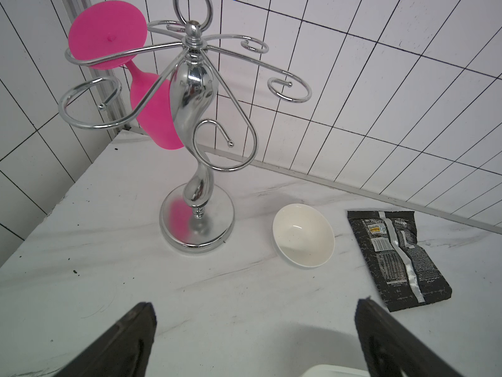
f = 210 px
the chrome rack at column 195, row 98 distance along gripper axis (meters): 0.181
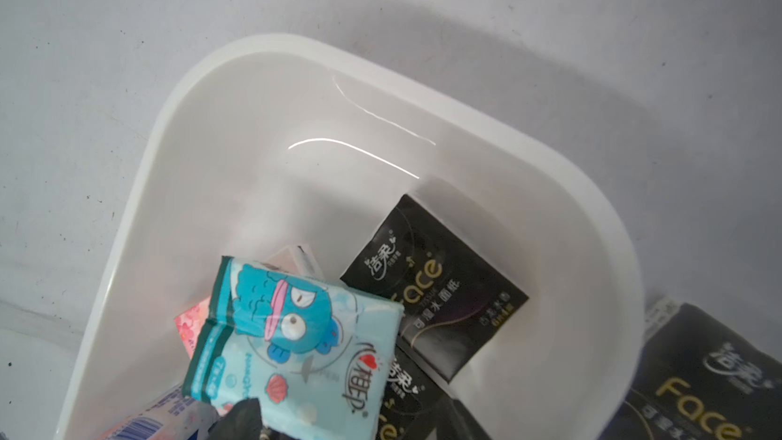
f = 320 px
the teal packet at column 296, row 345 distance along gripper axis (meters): 0.017
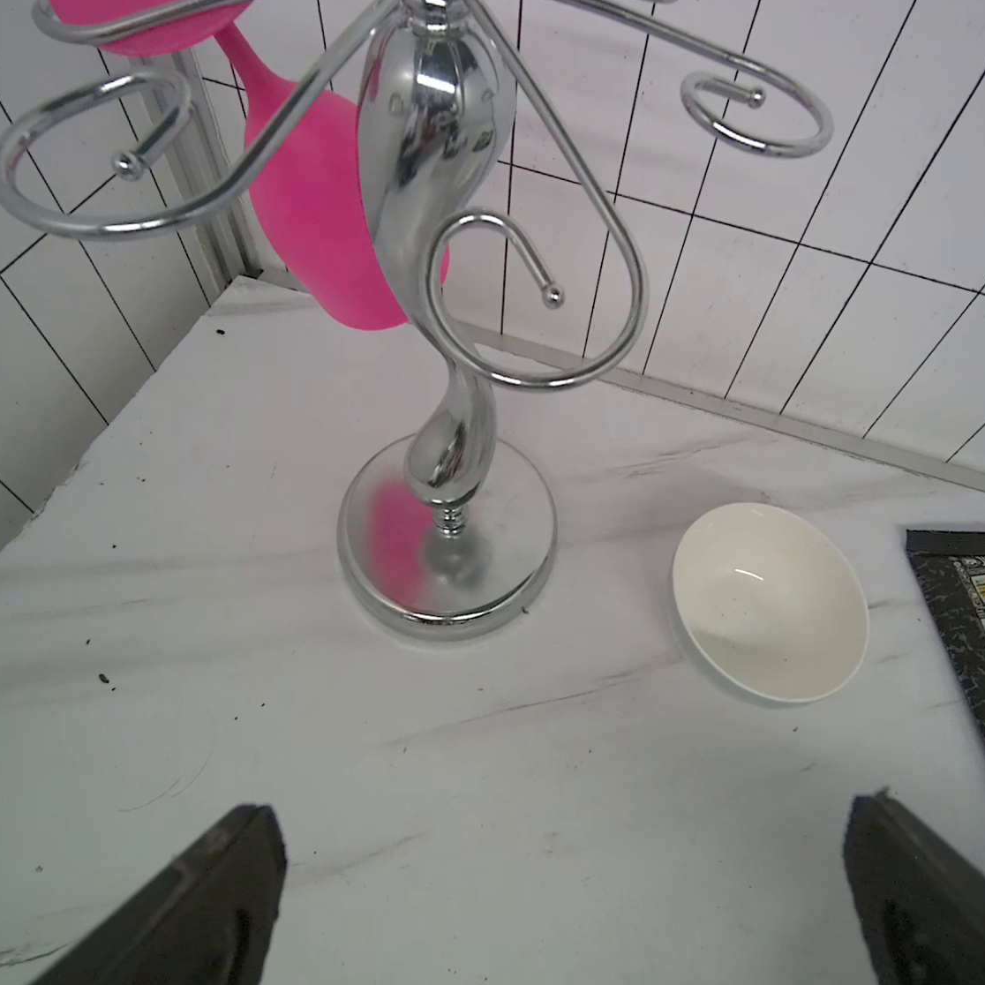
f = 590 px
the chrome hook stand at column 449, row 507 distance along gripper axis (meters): 0.255
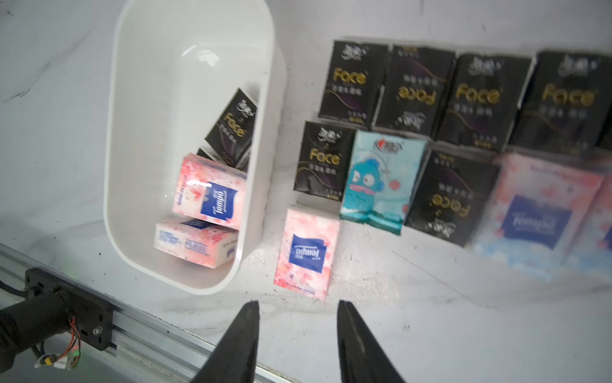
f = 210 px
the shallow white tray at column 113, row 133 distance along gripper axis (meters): 0.142
